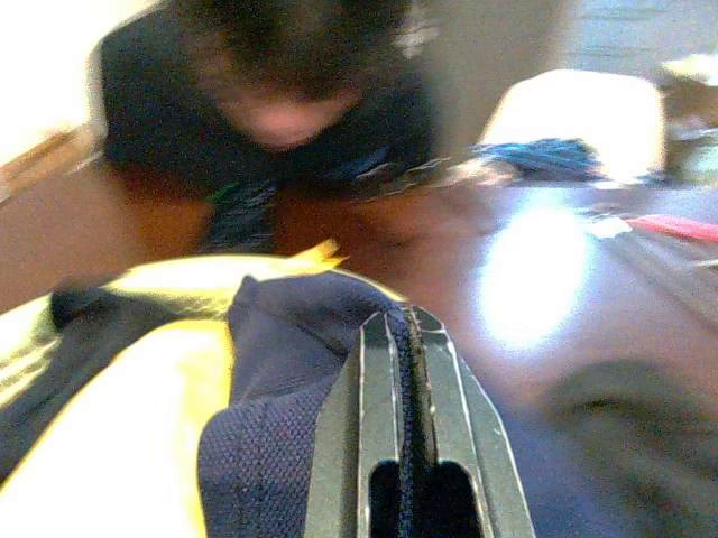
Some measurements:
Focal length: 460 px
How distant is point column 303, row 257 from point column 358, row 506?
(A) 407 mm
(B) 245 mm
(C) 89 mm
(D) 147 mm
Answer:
A
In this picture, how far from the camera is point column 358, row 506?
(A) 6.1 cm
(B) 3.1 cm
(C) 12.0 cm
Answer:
A
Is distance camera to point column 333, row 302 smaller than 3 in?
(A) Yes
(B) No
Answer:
B
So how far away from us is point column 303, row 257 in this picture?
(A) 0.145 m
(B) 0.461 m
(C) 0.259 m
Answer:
B
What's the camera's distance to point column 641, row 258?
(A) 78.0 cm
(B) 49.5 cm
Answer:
B
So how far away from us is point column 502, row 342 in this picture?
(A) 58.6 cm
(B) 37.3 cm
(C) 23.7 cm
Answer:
B
